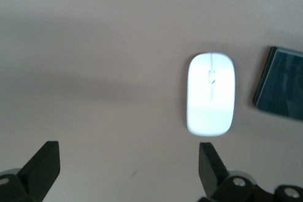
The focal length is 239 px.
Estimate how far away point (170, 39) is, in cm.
30.6
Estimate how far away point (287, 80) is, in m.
0.288
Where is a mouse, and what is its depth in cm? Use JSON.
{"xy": [210, 94], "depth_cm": 28.9}
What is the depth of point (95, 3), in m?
0.308
